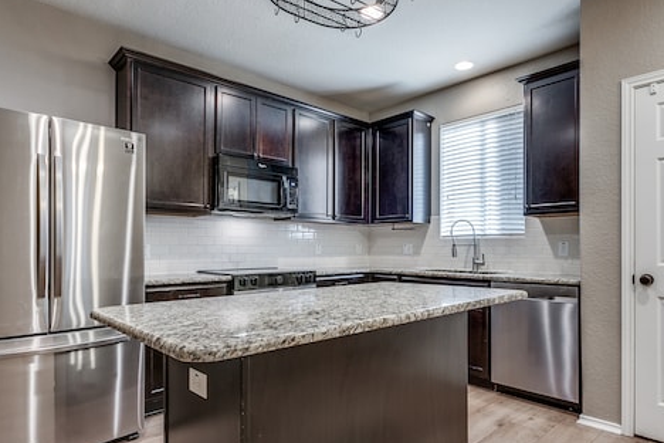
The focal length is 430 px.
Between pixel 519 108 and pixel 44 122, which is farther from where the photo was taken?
pixel 519 108

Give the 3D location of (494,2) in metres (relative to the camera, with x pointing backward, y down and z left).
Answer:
(-2.93, -1.49, -1.11)

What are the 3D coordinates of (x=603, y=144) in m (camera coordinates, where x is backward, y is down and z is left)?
(-2.67, -0.49, -1.74)

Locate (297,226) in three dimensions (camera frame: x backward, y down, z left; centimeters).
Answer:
(-467, 6, 36)

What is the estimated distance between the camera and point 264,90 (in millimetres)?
4298

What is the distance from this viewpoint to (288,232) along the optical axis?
4586mm

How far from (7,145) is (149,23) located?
5.11ft

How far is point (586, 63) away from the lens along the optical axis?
2.79 metres

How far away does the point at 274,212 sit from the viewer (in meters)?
3.98

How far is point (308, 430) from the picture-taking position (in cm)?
142

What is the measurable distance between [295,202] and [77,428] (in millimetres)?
2369

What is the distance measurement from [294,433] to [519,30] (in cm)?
330

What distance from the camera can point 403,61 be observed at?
12.9 feet

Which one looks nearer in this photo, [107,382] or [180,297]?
[107,382]

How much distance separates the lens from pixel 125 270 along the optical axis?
2.69 metres

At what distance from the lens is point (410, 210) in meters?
4.45

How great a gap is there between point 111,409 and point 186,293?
85 cm

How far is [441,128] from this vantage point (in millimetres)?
4579

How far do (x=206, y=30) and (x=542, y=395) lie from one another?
3.75m

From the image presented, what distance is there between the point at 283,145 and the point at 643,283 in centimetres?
305

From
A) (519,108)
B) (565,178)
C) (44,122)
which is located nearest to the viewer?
(44,122)

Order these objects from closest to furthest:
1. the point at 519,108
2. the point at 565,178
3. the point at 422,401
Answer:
the point at 422,401, the point at 565,178, the point at 519,108

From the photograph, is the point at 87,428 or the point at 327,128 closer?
the point at 87,428
